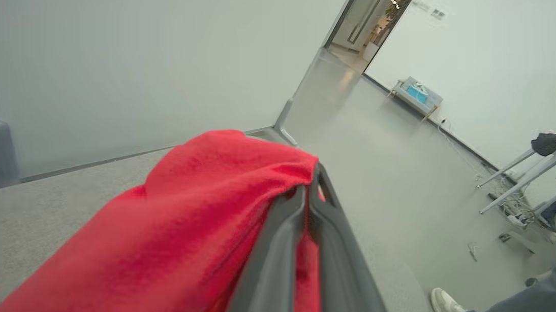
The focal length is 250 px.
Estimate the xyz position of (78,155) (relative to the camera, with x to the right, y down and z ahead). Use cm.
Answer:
(-46.2, -0.1, 59.3)

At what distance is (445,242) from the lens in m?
1.264

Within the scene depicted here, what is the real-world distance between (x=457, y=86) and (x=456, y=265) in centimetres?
260.7

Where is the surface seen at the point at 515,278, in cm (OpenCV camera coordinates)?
(137.2, 71.1, 128.5)

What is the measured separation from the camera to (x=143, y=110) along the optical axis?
636mm

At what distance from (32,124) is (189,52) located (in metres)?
0.345

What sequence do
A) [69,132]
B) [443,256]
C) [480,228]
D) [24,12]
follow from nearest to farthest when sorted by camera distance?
[24,12] < [69,132] < [443,256] < [480,228]

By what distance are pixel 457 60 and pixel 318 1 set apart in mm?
2948

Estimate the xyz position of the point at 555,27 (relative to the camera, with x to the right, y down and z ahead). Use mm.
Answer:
(2822, -1316, 2187)

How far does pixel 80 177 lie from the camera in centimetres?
30.3

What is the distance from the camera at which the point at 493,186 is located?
91.09 inches

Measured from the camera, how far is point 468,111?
2.881 meters

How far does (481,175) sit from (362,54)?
97.74 inches

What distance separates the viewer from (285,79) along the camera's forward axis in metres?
0.996

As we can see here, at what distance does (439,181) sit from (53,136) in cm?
220.6

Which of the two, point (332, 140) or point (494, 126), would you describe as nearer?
point (332, 140)

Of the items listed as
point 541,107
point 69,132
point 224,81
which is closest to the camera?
point 69,132

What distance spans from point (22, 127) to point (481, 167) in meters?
3.684

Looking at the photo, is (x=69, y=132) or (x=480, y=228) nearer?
(x=69, y=132)

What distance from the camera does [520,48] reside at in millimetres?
2468

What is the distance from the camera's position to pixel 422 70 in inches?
121.14

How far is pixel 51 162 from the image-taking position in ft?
1.820

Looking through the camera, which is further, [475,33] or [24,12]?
[475,33]
